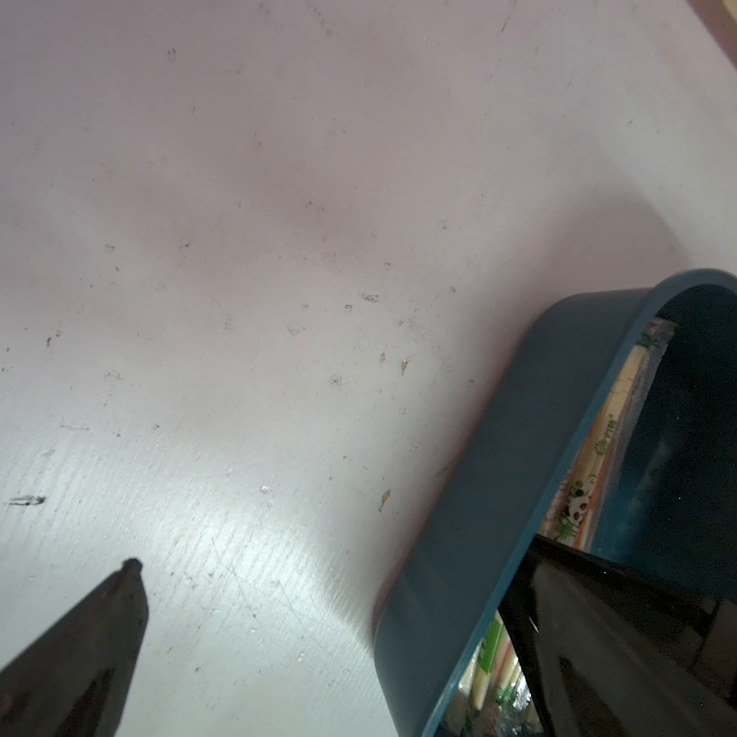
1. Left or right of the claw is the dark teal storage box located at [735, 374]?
right
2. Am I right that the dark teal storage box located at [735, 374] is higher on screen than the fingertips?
yes
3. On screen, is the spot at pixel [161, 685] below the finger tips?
yes
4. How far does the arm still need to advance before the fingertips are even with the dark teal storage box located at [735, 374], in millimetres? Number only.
132
